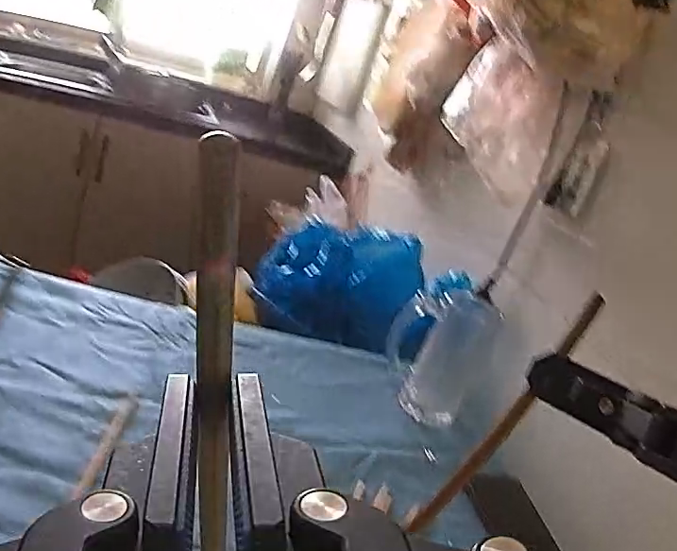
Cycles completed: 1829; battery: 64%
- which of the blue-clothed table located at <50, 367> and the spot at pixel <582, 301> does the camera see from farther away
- Between the spot at pixel <582, 301> and the blue-clothed table located at <50, 367>, the one that lies farther from the camera is the spot at pixel <582, 301>.
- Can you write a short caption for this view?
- A gripper holds an upright stick over a cloth-covered table in a kitchen, with a clear mug nearby.
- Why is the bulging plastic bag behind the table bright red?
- It isn't red; it's blue.
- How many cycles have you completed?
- I have completed 1829 cycles.
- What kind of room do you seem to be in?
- A kitchen
